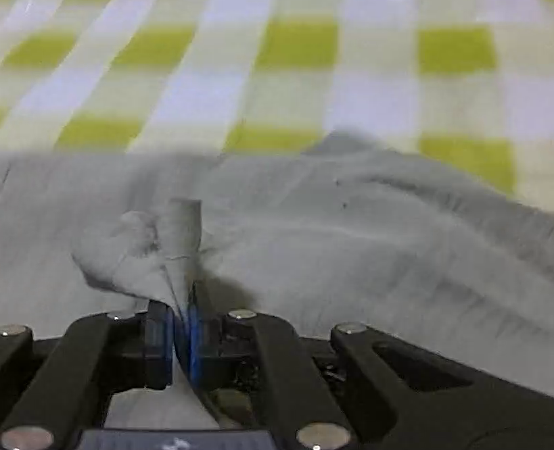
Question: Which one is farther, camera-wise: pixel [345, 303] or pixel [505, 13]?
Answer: pixel [505, 13]

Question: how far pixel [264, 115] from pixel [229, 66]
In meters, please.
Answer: 0.056 meters

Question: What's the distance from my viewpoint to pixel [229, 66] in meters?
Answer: 0.323 meters

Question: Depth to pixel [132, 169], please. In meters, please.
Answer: 0.253 meters

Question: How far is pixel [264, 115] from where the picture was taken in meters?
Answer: 0.292 meters

